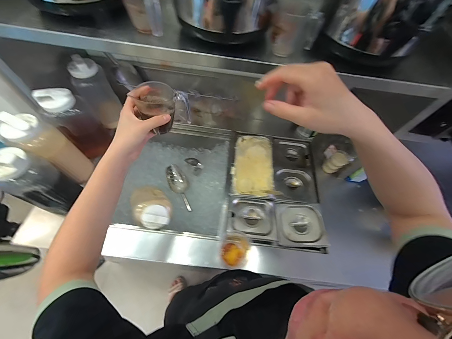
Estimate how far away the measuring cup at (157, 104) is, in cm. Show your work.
Edge pixels: (127, 96), (188, 96)
Real size ~ 12.8 cm
Size in the image = 188 - 127 = 61 px
Focal length ~ 190 px
Depth = focal length * real size / size in the image = 190 * 12.8 / 61 = 39.9 cm
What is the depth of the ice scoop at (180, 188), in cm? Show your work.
Edge pixels: (166, 168), (192, 211)
Real size ~ 24.3 cm
Size in the image = sqrt((192 - 166)**2 + (211 - 168)**2) = 50 px
Depth = focal length * real size / size in the image = 190 * 24.3 / 50 = 92.3 cm
